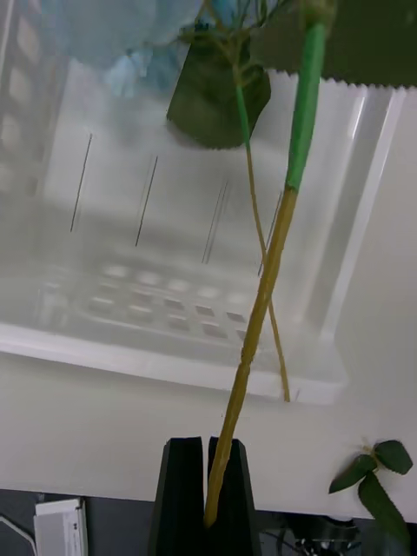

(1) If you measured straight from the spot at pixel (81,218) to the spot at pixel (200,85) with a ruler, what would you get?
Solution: It comes to 5 in.
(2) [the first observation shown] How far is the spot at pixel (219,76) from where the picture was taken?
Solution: It's about 10 in away.
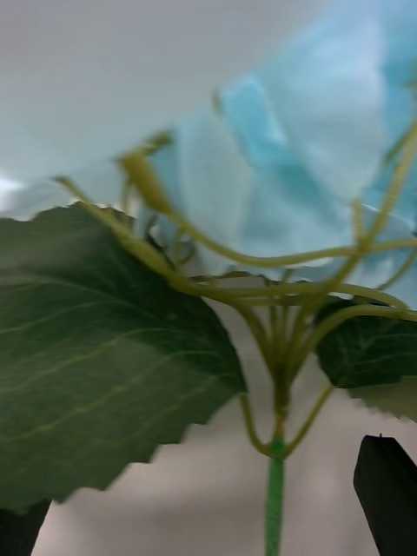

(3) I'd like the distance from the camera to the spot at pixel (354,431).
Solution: Around 5 in.
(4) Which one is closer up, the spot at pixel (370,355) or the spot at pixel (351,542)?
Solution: The nearer one is the spot at pixel (370,355).
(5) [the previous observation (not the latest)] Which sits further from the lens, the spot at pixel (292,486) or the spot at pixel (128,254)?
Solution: The spot at pixel (292,486) is further.
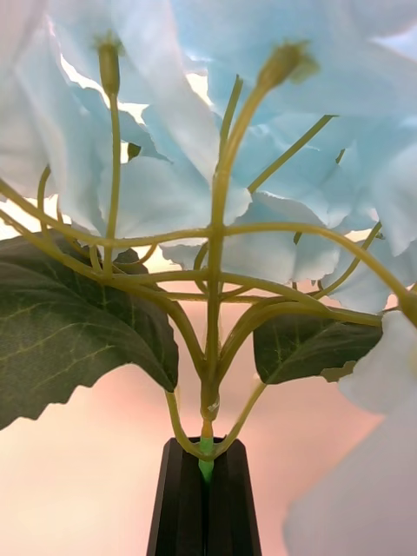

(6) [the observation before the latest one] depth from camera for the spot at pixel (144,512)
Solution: Roughly 5 in.
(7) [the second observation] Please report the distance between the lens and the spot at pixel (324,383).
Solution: The camera is 5 in from the spot at pixel (324,383).
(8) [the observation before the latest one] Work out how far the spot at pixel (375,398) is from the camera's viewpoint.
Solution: 5 in.
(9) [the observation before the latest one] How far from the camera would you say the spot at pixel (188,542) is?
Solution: Its depth is about 5 in.
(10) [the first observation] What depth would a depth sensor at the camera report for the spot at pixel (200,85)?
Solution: 10 in or so.
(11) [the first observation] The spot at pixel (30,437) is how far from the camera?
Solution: Its depth is about 12 in.
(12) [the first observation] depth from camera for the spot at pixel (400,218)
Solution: The depth is 13 in.
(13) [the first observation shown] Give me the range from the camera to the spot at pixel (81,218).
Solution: The depth is 10 in.
